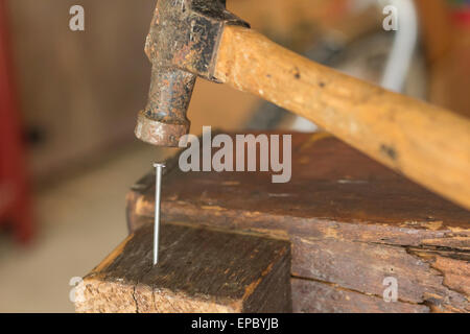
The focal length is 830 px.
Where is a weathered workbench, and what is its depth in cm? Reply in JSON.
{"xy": [323, 228], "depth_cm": 44.8}
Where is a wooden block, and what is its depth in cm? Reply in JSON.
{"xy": [192, 273], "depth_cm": 43.3}
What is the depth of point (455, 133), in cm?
37.2
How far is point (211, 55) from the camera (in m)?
0.437
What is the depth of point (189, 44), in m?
0.441
